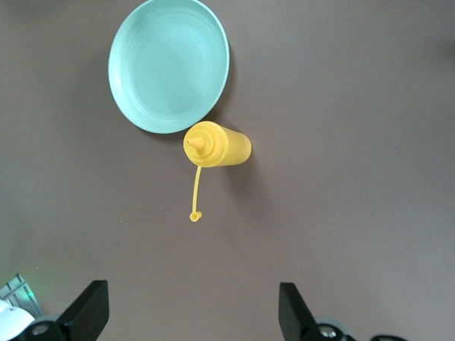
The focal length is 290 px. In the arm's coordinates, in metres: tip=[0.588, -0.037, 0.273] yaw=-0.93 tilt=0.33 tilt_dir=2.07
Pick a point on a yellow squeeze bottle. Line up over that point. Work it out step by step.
Yellow squeeze bottle: at (212, 145)
Spot straight below the gripper: (267, 209)
Offset right in the picture: about -0.032 m
Offset up in the picture: about 0.088 m
Picture right, in the arm's axes = (cos(yaw), sin(yaw)) = (cos(-0.93), sin(-0.93)) = (0.598, -0.802)
Picture up, in the arm's axes = (-sin(yaw), cos(yaw)) = (0.802, 0.598)
Move = offset right * picture right + offset up * picture up = -0.032 * (0.598, -0.802) + 0.088 * (0.802, 0.598) = (0.051, 0.078) m
New position = tip + move = (0.588, -0.037) + (0.051, 0.078) = (0.639, 0.041) m
Length of the move = sqrt(0.051^2 + 0.078^2) = 0.093 m
Lined up before moving (within 0.02 m)? 0.093 >= 0.02, so no
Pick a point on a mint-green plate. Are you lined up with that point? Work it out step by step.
Mint-green plate: at (169, 63)
Spot straight below the gripper: (267, 209)
Offset right in the picture: about -0.148 m
Offset up in the picture: about 0.224 m
Picture right, in the arm's axes = (cos(yaw), sin(yaw)) = (cos(-0.93), sin(-0.93)) = (0.598, -0.802)
Picture up, in the arm's axes = (-sin(yaw), cos(yaw)) = (0.802, 0.598)
Move = offset right * picture right + offset up * picture up = -0.148 * (0.598, -0.802) + 0.224 * (0.802, 0.598) = (0.091, 0.253) m
New position = tip + move = (0.588, -0.037) + (0.091, 0.253) = (0.679, 0.216) m
Length of the move = sqrt(0.091^2 + 0.253^2) = 0.269 m
Lined up (within 0.02 m)? 0.269 >= 0.02, so no
